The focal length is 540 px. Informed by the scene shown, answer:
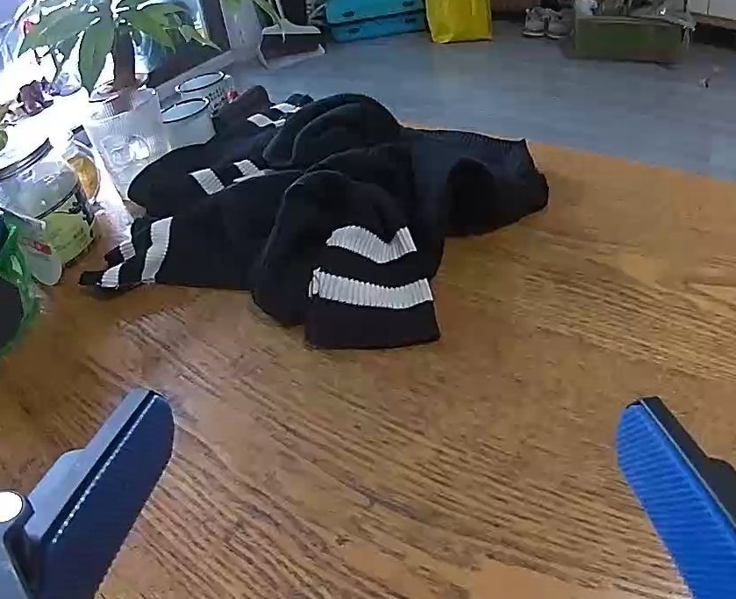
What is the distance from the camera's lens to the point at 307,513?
265 mm

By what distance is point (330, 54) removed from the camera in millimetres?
2314

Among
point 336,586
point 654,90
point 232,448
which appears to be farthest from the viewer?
point 654,90

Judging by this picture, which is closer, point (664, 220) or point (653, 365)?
point (653, 365)

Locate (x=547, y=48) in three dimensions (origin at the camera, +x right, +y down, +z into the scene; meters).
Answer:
(0.725, -0.996, 1.904)

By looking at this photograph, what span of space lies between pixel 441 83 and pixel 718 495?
1.918 m

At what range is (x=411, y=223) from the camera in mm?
377

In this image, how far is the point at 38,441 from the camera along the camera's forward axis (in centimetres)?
32.1

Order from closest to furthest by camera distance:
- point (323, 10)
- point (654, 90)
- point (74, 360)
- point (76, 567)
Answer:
point (76, 567)
point (74, 360)
point (654, 90)
point (323, 10)

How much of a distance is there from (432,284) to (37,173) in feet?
1.242

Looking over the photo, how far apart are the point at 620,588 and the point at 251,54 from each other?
2.826 meters

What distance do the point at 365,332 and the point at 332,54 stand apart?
2.285 metres

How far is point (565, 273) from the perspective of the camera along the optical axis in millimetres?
363

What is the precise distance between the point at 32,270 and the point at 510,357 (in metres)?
0.441

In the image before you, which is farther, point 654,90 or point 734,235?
point 654,90

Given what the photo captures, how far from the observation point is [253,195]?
1.355 ft

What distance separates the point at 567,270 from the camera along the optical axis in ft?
1.199

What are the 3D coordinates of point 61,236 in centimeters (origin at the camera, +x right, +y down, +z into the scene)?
(-29.8, -5.3, 45.9)

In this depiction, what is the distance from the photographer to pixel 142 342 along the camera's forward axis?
38.2 cm

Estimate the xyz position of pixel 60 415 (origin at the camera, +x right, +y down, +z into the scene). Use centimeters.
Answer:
(-22.1, 9.0, 33.7)

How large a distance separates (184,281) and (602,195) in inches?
14.15

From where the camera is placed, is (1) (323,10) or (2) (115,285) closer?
(2) (115,285)

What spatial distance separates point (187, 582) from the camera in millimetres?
240
